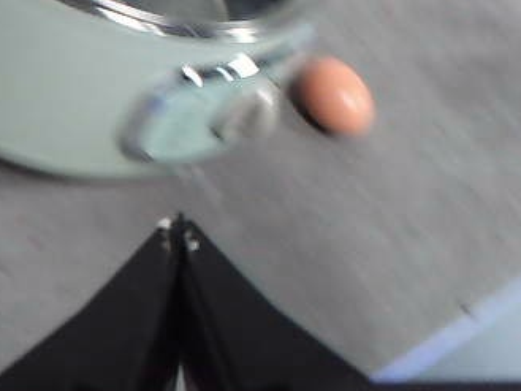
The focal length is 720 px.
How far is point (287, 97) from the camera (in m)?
0.514
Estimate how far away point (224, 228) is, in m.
0.419
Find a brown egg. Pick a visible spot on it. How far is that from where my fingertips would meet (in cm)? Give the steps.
Where the fingertips would meet: at (177, 245), depth ≈ 13.3 cm
Brown egg: at (333, 92), depth ≈ 49.4 cm
Forward = object depth − fingertip depth = 49.4 − 13.3 = 36.1 cm
Right of the fingertips ≈ 10.7 cm
Down from the fingertips ≈ -3.2 cm
Total distance = √(forward² + right² + down²) = √(36.1² + 10.7² + (-3.2)²) = 37.8 cm
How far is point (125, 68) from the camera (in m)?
0.303
